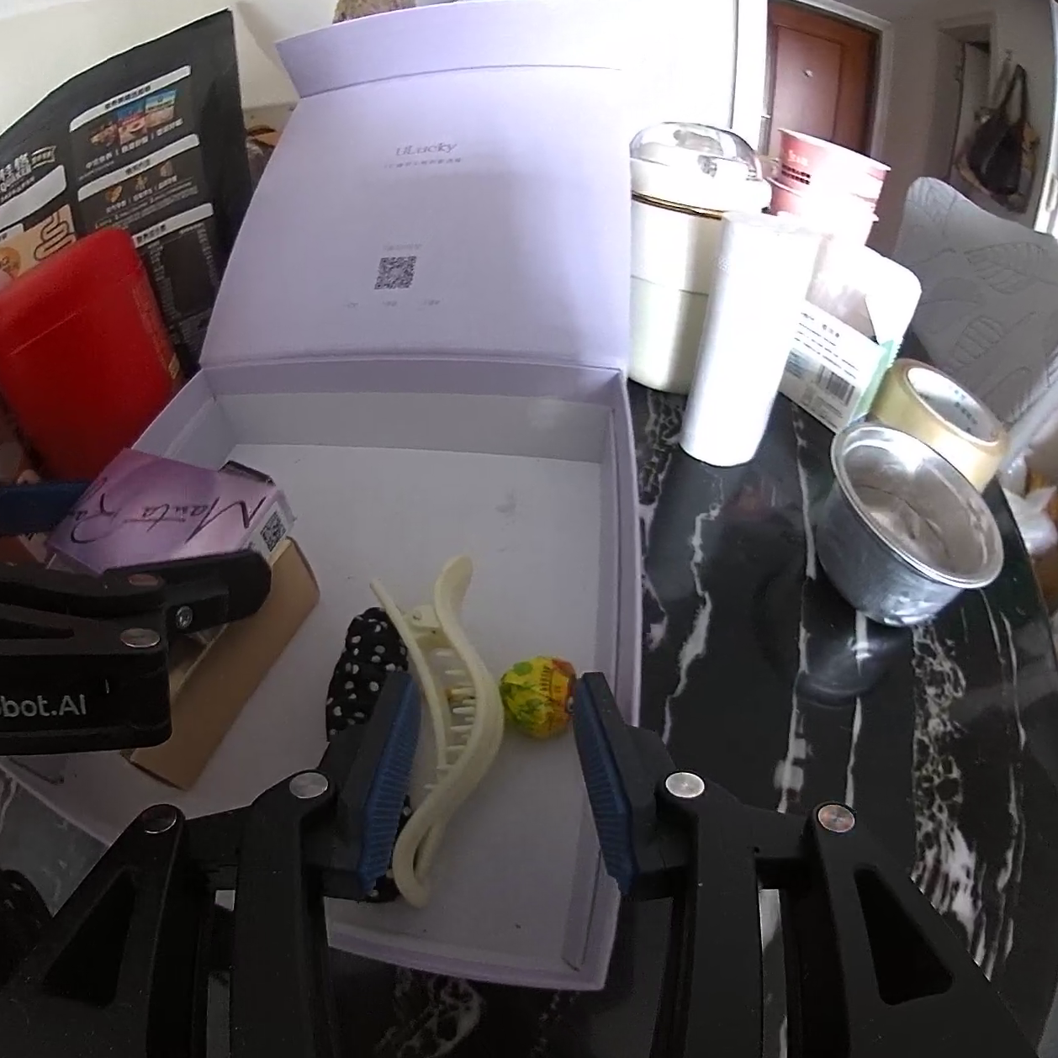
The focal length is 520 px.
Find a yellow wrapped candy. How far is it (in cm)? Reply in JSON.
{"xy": [540, 698], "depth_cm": 15.3}
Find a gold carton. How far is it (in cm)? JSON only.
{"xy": [237, 698], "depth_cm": 17.0}
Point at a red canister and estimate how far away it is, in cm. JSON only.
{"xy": [78, 353], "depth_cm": 16.8}
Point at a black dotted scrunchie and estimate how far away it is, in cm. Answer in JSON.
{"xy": [362, 665], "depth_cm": 16.0}
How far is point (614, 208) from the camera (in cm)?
20.9
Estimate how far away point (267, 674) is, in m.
0.184
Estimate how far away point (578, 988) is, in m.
0.077
